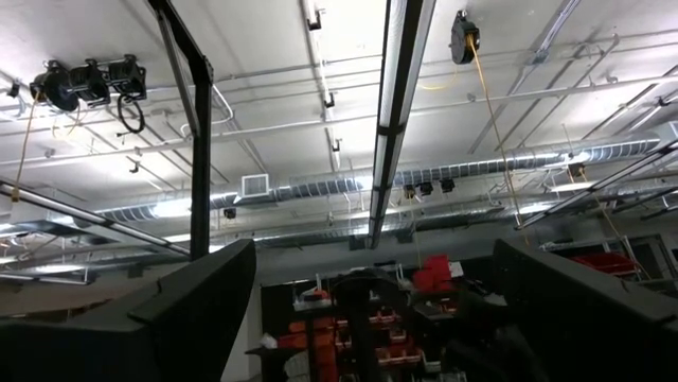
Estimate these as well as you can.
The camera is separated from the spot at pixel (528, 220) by 536.2 centimeters.
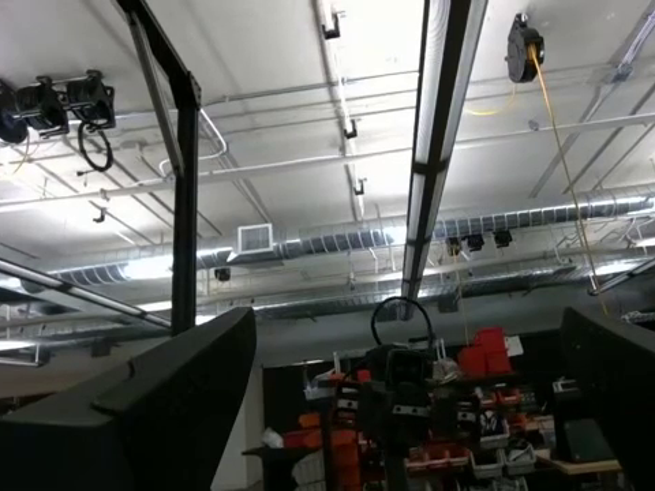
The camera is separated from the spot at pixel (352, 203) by 376.4 centimeters.
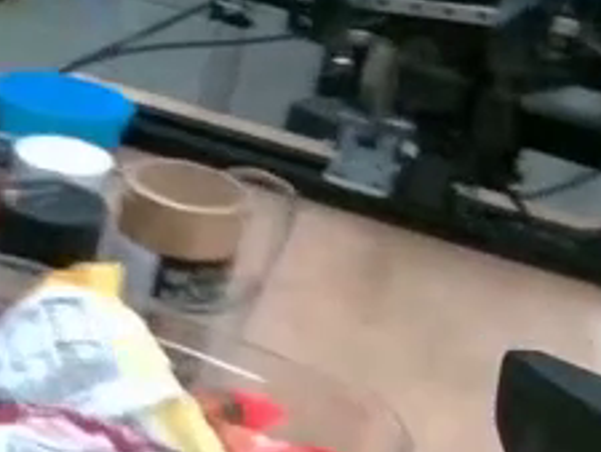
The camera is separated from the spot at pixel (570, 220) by 83.2 centimeters.
